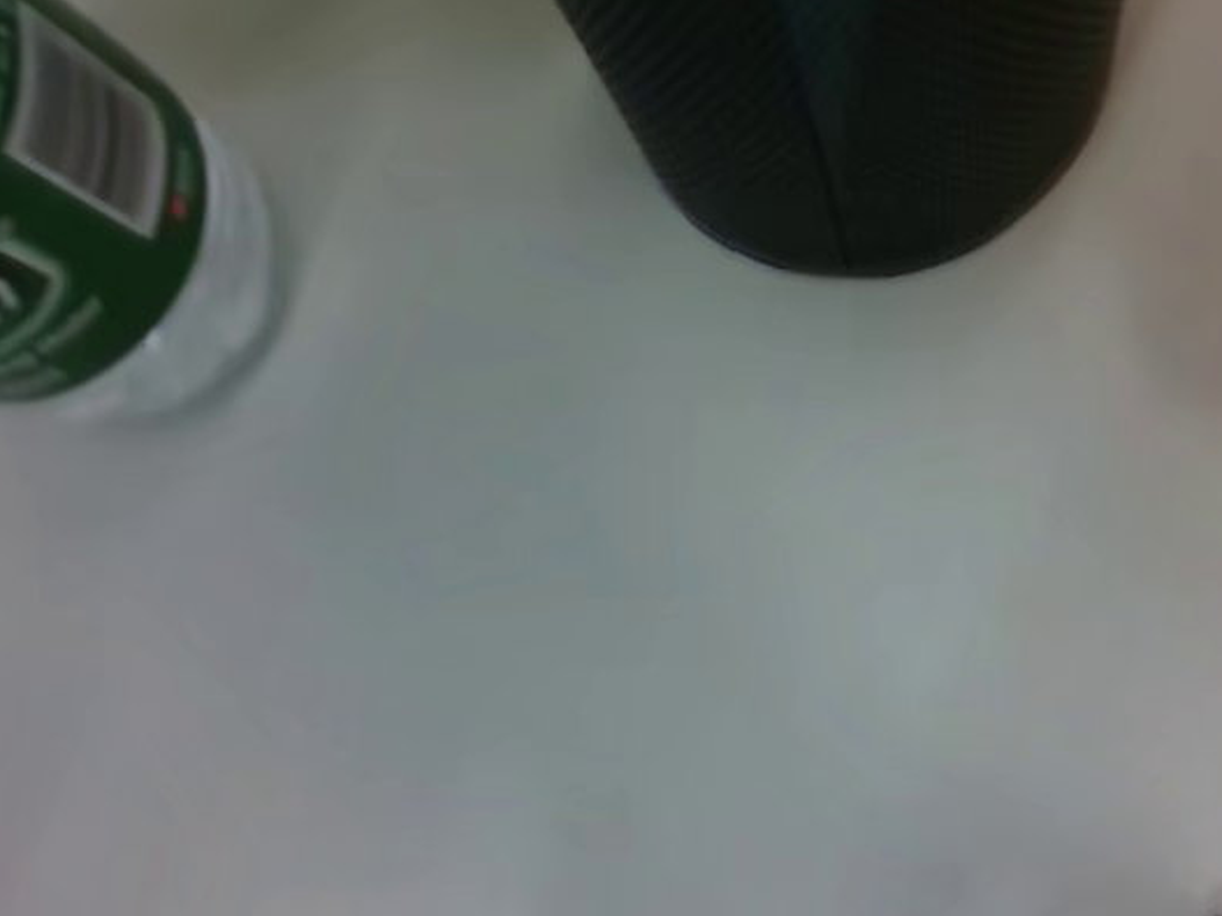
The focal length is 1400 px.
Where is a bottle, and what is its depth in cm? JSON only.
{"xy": [84, 226], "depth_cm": 18.7}
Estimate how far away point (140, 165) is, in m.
0.20
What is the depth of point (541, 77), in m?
0.24
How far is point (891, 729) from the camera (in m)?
0.21
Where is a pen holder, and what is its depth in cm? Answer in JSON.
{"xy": [854, 110], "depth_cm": 17.1}
